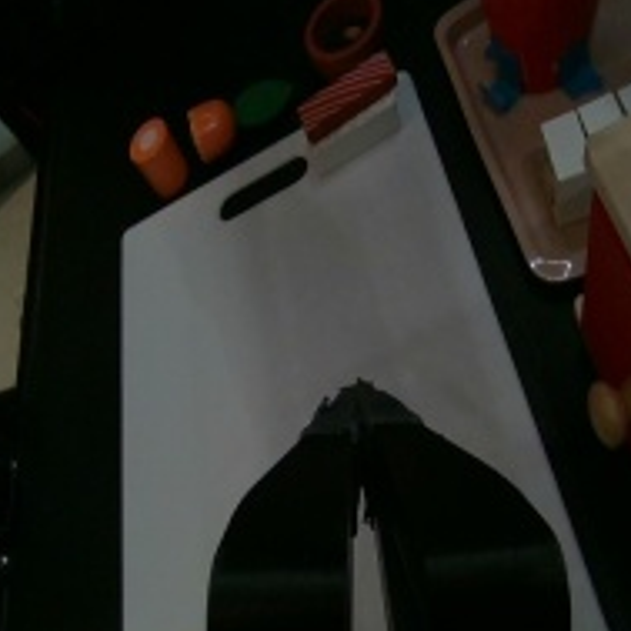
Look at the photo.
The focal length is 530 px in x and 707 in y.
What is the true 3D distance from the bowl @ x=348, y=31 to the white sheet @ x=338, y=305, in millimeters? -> 192 millimeters
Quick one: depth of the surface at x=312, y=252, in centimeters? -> 40.9 centimeters
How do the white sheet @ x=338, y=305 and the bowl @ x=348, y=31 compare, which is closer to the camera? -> The white sheet
